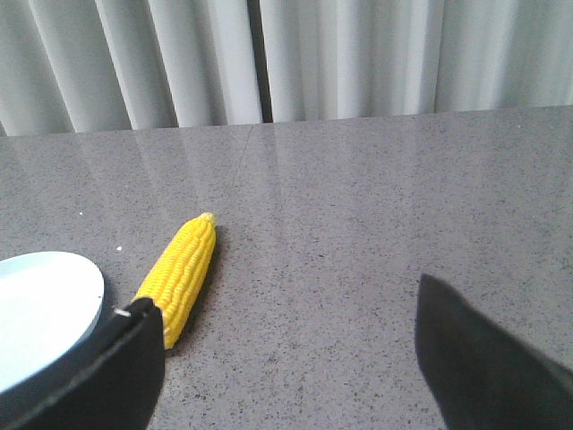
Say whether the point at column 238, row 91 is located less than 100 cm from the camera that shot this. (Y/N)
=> Y
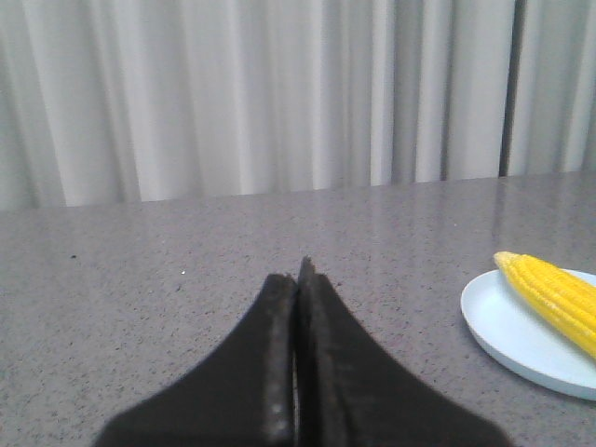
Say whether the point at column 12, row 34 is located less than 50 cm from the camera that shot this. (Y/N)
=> N
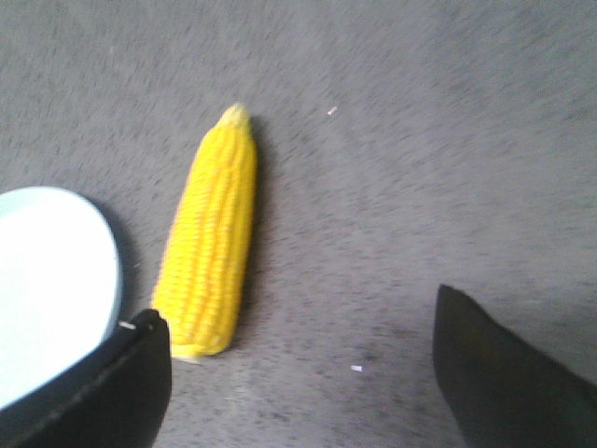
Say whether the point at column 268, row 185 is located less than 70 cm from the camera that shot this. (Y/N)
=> Y
